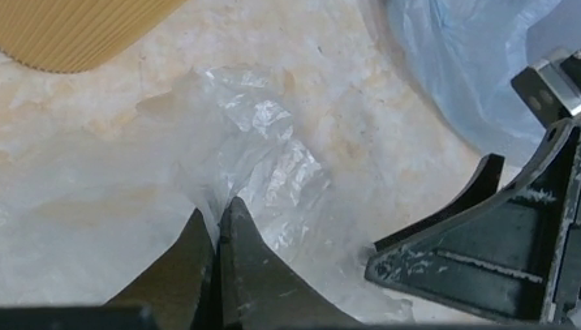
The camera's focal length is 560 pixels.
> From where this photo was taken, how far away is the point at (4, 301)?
0.277 metres
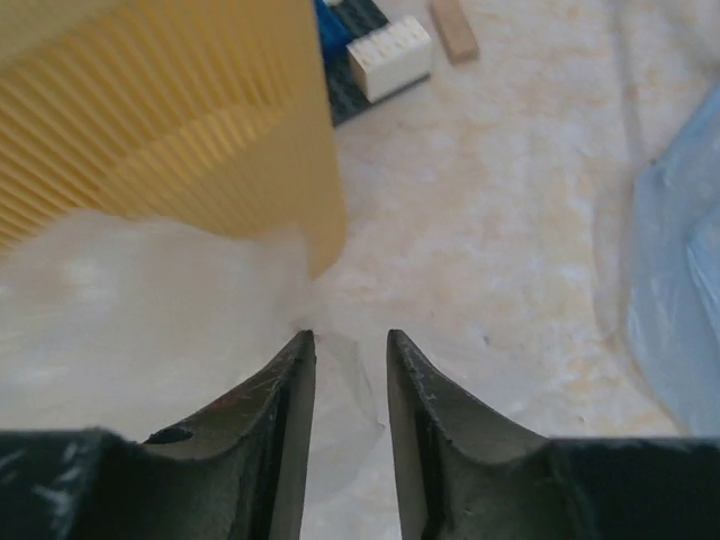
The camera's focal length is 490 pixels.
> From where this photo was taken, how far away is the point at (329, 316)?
0.380 metres
